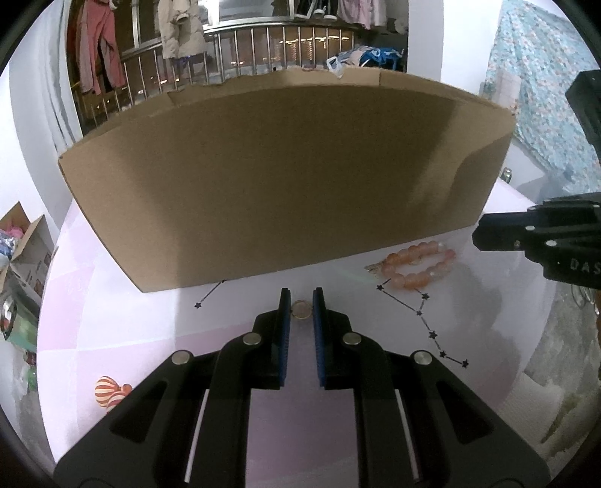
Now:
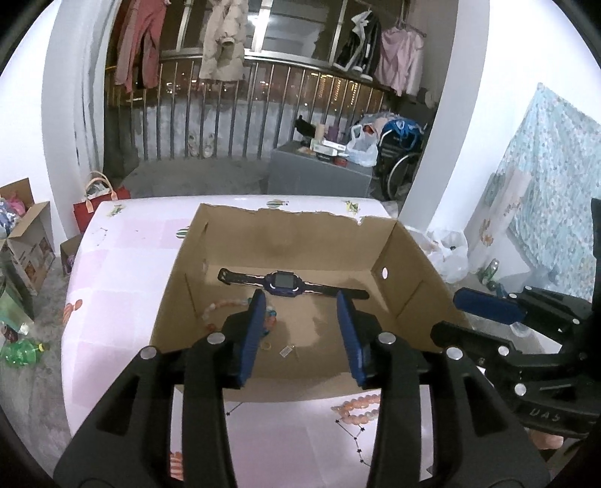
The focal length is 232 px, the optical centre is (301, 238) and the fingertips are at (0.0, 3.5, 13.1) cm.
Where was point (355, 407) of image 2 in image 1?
[403, 262]
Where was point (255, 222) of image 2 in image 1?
[228, 101]
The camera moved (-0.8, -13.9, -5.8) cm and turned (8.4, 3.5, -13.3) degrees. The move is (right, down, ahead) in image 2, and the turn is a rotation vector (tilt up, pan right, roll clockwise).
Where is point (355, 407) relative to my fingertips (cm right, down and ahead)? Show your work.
In image 1: (403, 262)
Lens distortion: too large to triangulate
Depth ≈ 20.7 cm
Right of the camera ≈ 6.2 cm
Down from the camera ≈ 19.3 cm
Offset = (right, down, depth) − fingertips = (6.2, 19.3, 20.7) − (0.0, 3.5, 13.1) = (6.2, 15.8, 7.6) cm
Is that point where the fingertips would close? no
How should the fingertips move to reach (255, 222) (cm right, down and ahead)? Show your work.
In image 1: (228, 101)
Lens distortion: too large to triangulate
Depth ≈ 31.3 cm
Right of the camera = (x − centre x) × depth ÷ focal length = (255 − 301) × 31.3 ÷ 232 = -6.2 cm
Down from the camera = (y − centre y) × depth ÷ focal length = (222 − 238) × 31.3 ÷ 232 = -2.2 cm
Offset = (right, down, depth) − fingertips = (-6.2, -2.2, 31.3) − (0.0, 3.5, 13.1) = (-6.2, -5.7, 18.2) cm
Is that point where the fingertips would close? no
